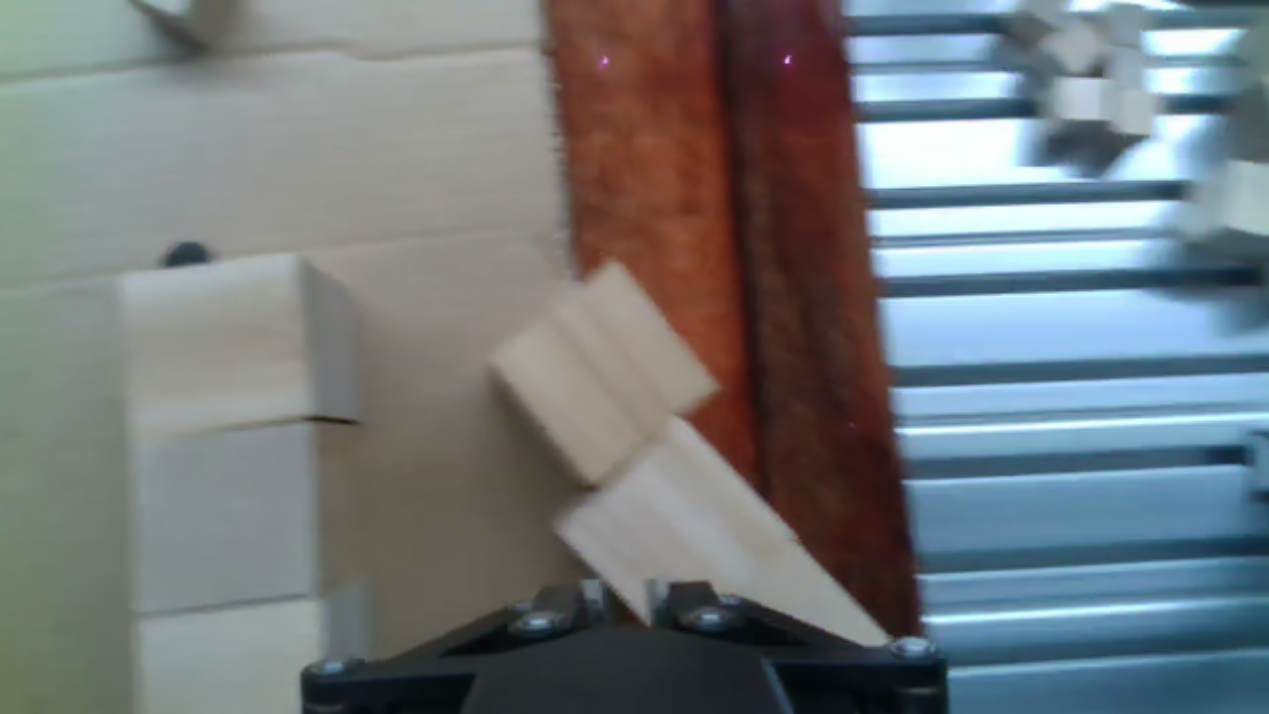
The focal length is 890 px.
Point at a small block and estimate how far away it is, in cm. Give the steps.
Location: (240, 326)
Opposite edges: (129, 355), (353, 333)
Size in pixels = sqrt((353 - 129)**2 + (355 - 333)**2) = 225 px
Physical size ~ 8.3 cm
Depth = focal length * physical size / size in pixels = 890 * 8.3 / 225 = 32.8 cm
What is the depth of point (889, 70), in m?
0.416
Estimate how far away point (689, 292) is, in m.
0.396
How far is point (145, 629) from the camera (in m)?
0.298
